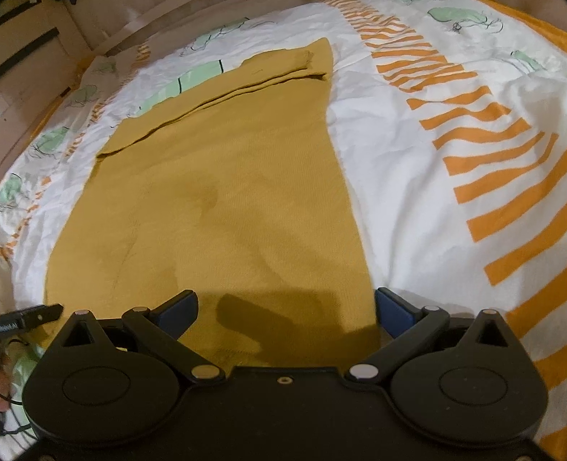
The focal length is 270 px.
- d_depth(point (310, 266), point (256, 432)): 106 millimeters
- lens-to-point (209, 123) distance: 293 millimeters
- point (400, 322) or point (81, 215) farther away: Point (81, 215)
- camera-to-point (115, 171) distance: 328 millimeters
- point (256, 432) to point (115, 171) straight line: 394 millimeters
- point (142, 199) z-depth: 249 millimeters
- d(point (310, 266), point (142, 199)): 198 millimeters
